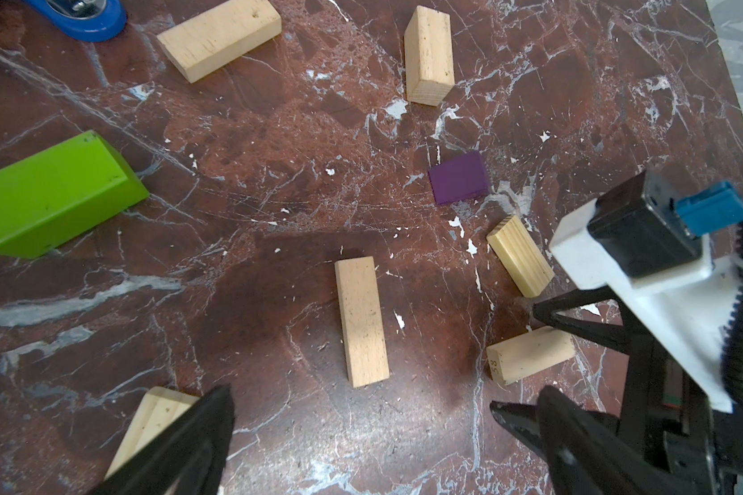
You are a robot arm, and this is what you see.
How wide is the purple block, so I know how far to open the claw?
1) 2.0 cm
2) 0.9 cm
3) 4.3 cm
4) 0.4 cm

3

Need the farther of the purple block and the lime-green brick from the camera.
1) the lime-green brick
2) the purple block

2

